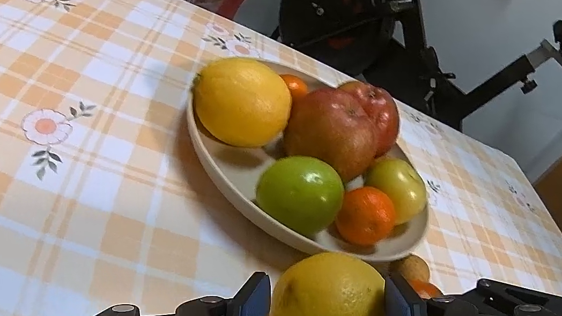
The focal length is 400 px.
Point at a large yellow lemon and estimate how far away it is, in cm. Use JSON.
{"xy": [242, 101], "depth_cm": 23.2}
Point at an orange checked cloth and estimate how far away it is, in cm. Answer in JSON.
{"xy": [60, 195], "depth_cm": 16.9}
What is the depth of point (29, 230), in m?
0.147
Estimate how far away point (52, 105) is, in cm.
19.8
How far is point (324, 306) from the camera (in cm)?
14.7
